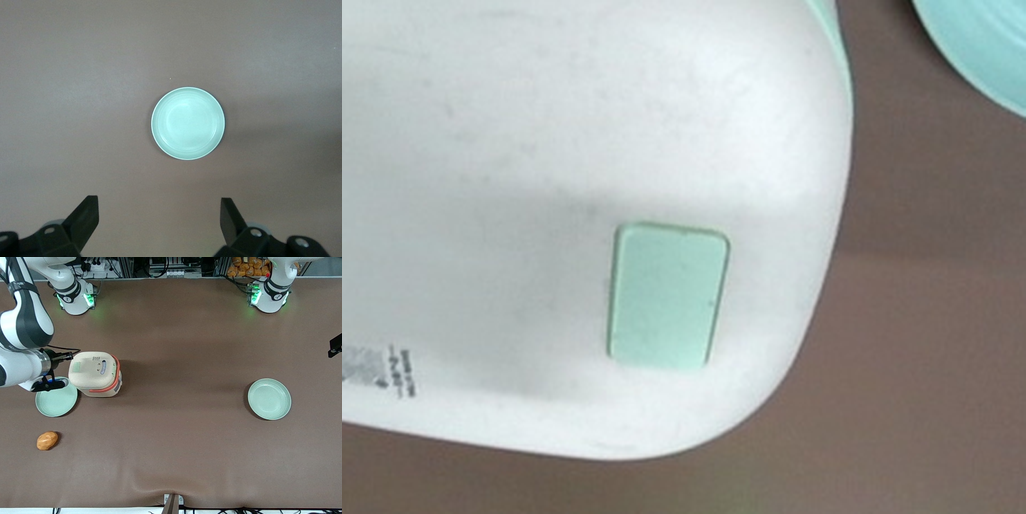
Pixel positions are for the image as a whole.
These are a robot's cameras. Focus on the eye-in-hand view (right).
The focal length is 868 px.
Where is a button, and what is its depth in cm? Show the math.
Pixel: (668, 297)
Edge pixels: (612, 291), (717, 302)
Size in pixels = sqrt((717 - 612)^2 + (302 - 291)^2) = 106 px
Real size: about 2.5 cm
Depth = focal length * real size / size in pixels = 868 * 2.5 / 106 = 20.5 cm
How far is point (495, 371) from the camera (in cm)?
22.8
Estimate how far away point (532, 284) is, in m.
0.21
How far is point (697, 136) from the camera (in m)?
0.18
